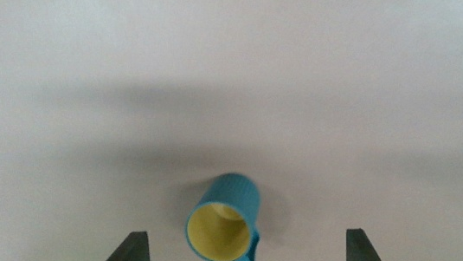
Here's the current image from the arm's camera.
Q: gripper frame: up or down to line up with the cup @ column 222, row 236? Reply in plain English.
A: In the gripper frame, pointing straight at the cup @ column 222, row 236 requires the gripper to move down.
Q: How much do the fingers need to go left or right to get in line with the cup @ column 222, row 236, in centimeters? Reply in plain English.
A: The TCP must translate sideways to align with the cup @ column 222, row 236, by 5.1cm left.
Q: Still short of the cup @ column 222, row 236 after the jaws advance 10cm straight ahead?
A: Yes
